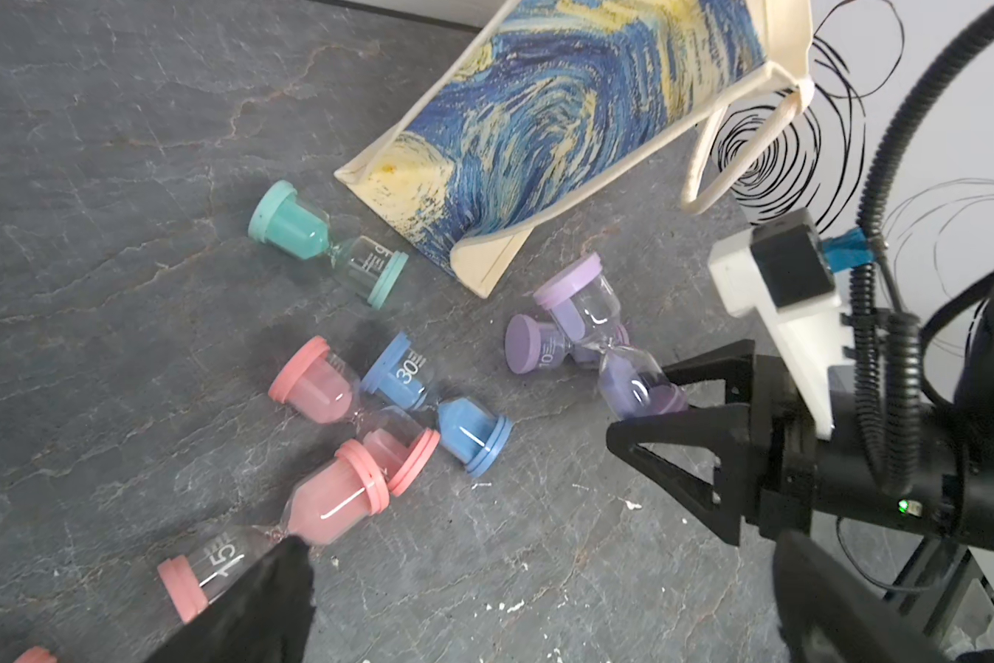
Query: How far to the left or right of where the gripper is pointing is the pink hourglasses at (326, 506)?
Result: It's 11.9cm to the left.
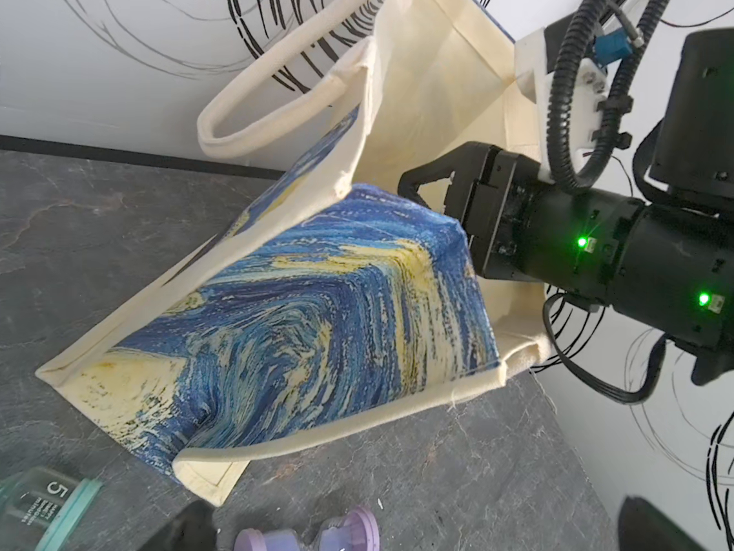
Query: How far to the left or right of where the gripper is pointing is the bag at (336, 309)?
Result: It's 4.4cm to the left.
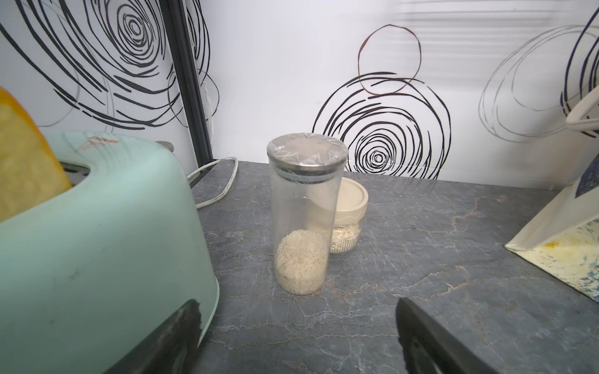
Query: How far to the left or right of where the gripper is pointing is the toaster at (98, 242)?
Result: It's 9.0cm to the left.
